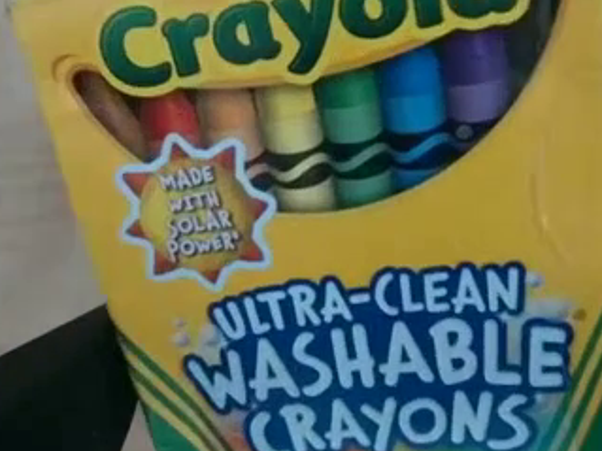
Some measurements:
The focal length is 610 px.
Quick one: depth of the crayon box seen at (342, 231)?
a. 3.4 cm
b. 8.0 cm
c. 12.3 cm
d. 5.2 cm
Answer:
b
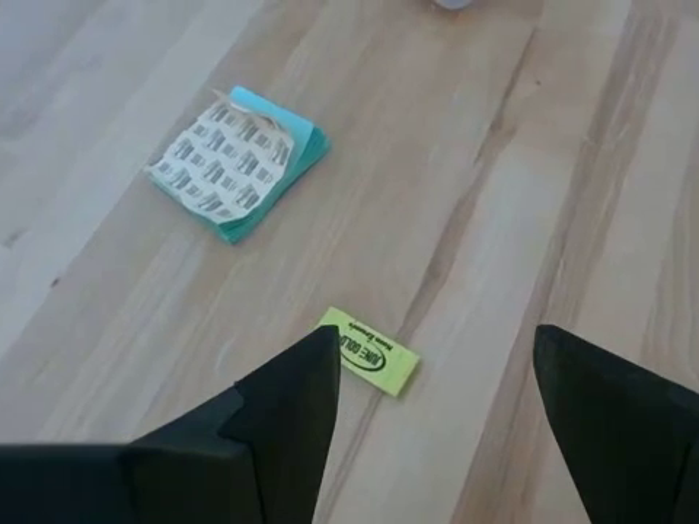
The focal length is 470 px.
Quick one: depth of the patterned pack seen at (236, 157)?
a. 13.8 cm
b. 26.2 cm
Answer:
b
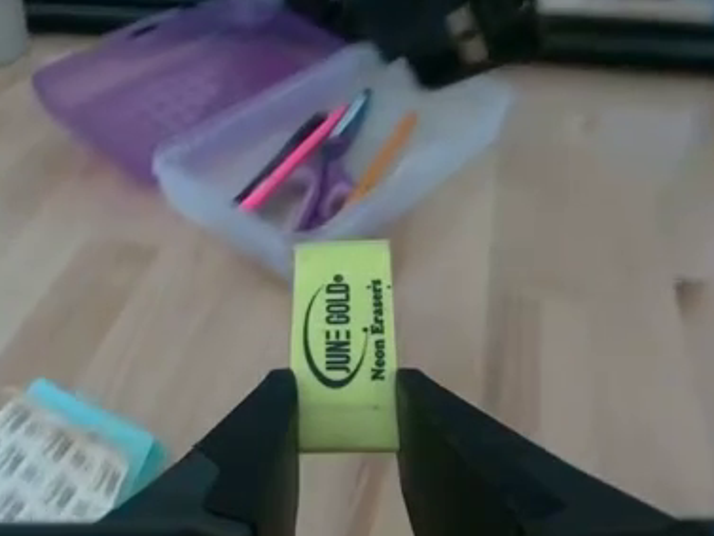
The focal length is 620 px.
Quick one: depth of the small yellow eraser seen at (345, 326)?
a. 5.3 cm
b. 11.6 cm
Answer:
b
